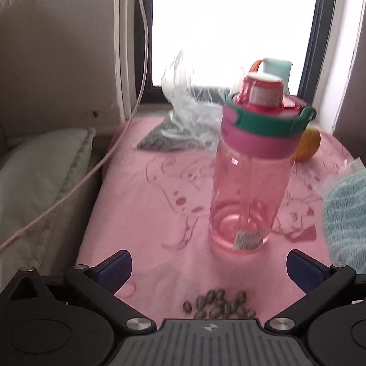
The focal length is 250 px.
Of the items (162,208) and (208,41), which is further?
(208,41)

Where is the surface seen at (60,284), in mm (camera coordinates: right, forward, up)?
(-50, 82, -39)

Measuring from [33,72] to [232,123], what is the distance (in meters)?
0.498

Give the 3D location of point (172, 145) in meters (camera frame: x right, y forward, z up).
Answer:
(-0.019, 0.417, 0.063)

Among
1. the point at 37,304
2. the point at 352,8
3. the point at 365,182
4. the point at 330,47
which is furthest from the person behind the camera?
the point at 330,47

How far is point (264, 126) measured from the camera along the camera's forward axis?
0.528 ft

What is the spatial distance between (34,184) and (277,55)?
0.617m

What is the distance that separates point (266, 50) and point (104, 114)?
1.407 ft

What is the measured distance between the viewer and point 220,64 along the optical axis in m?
0.571

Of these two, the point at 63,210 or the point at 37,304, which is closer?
the point at 37,304

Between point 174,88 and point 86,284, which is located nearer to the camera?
point 86,284

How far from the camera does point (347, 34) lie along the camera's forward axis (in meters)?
0.405

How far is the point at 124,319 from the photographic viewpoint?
2.44 inches

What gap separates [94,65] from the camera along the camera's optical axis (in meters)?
0.438

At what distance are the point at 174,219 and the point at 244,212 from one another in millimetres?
110

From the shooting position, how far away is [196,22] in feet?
1.647

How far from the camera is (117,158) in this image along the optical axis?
423 mm

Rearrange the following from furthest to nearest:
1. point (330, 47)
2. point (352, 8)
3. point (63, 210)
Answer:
1. point (330, 47)
2. point (352, 8)
3. point (63, 210)

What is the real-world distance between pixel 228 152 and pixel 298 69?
0.541 metres

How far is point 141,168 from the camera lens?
1.267 feet

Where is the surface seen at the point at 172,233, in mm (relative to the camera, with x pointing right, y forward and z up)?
(-13, 285, -59)

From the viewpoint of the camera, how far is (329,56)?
19.14 inches

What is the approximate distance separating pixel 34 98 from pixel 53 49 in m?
0.129
